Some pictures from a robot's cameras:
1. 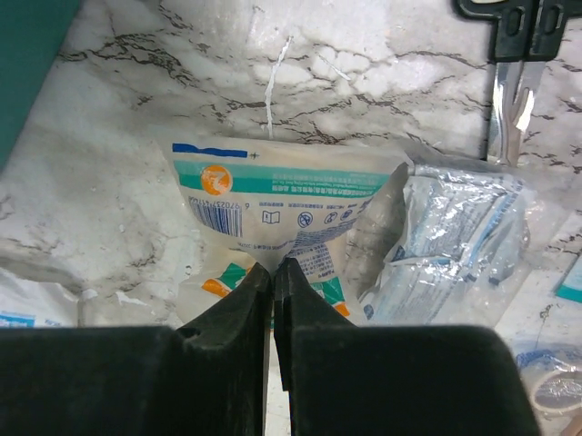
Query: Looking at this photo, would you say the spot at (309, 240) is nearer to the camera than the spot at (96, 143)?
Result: yep
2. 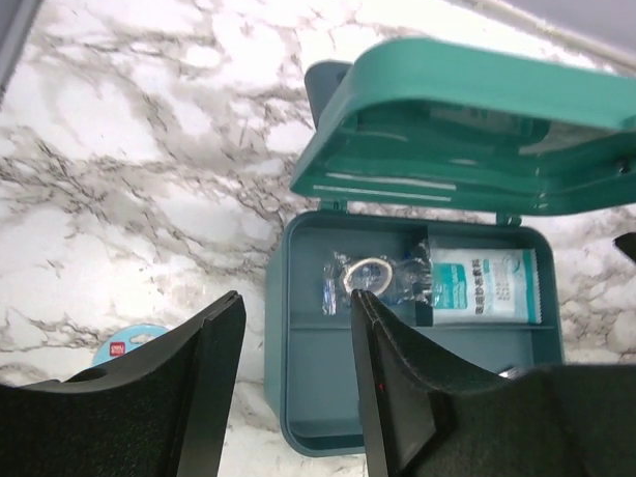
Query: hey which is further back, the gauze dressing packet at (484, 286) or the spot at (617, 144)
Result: the gauze dressing packet at (484, 286)
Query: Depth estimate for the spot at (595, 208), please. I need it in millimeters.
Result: 279 mm
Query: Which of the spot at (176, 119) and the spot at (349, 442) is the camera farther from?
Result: the spot at (176, 119)
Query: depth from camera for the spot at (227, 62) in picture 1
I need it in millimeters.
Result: 152 mm
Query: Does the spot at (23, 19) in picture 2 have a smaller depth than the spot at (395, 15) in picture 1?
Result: nope
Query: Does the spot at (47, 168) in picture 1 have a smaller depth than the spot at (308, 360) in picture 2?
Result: yep
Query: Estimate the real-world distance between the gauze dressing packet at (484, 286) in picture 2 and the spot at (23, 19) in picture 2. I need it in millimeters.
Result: 483 mm
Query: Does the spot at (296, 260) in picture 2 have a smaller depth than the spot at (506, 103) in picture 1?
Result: nope
